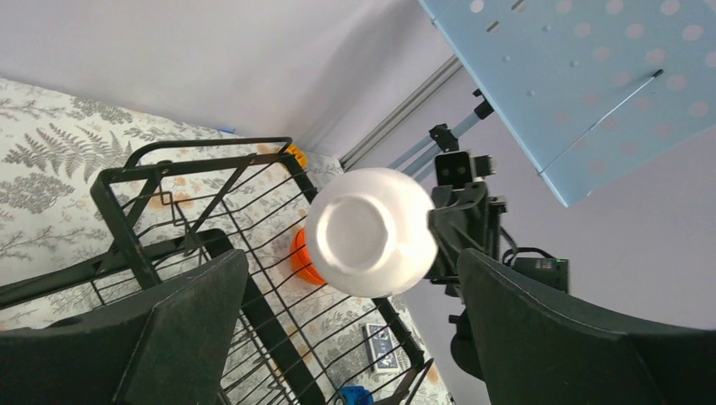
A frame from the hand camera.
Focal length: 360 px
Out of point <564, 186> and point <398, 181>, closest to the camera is point <398, 181>.
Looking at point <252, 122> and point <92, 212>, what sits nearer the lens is point <92, 212>.
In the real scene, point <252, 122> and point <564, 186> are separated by 59.1 cm, point to point.
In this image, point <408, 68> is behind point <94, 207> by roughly 34.8 cm.
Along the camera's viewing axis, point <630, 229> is 63.4 cm out.
